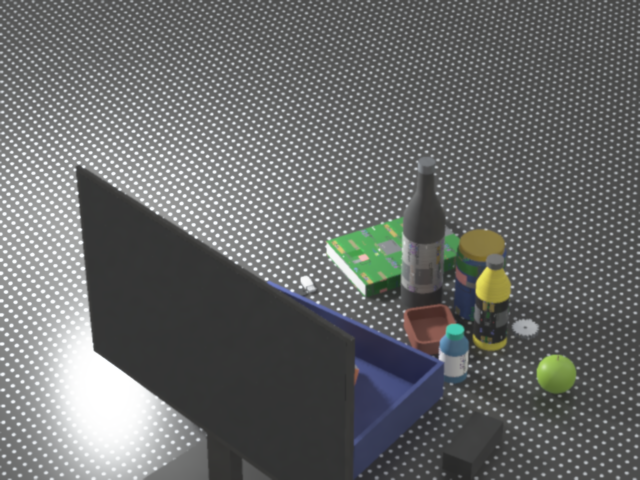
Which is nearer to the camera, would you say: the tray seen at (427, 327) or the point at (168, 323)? point at (168, 323)
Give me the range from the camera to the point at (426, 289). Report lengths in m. 3.30
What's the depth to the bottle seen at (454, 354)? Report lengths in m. 3.12
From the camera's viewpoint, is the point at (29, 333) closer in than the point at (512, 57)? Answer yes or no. Yes.
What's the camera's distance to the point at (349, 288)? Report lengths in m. 3.38
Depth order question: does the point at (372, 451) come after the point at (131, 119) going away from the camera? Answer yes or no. No.
